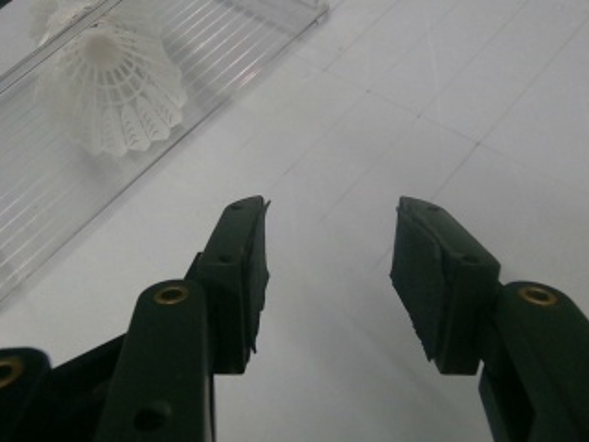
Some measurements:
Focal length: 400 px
camera to point (173,339) distance pls
Answer:
roughly 6.1 cm
For this image, determine the depth of point (308,350).
Answer:
roughly 14.7 cm
is point (578,196) more distant from the lens than point (531,315)
Return a boolean.
Answer:
true
